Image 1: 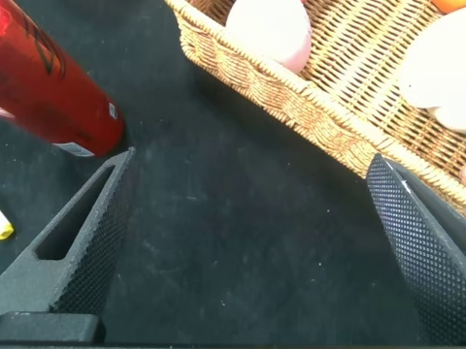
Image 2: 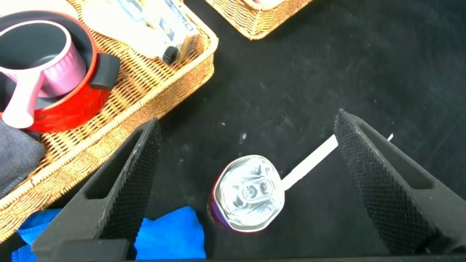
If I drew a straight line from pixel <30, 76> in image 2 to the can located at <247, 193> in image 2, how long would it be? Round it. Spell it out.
Ten inches
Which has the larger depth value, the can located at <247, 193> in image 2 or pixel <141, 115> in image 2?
Pixel <141, 115> in image 2
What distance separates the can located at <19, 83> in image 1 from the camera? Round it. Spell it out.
Six inches
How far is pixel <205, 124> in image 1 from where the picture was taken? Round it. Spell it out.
Ten inches
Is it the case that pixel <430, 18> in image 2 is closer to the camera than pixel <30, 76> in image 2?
No
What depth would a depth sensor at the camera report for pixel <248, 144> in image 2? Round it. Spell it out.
Thirteen inches
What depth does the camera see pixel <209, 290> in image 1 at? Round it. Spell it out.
Nine inches
